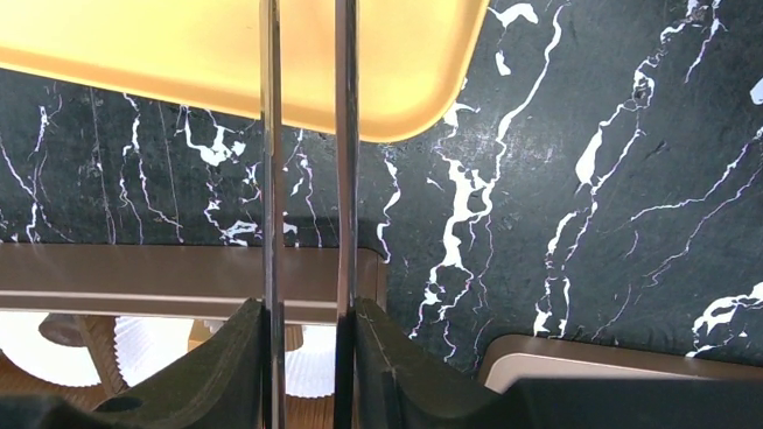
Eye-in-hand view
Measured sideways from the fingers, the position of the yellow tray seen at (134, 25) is 0.078 metres left.
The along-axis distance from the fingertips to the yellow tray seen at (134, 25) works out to 0.140 metres.
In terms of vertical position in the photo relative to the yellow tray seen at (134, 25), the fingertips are further down.
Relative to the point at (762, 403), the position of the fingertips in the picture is higher.
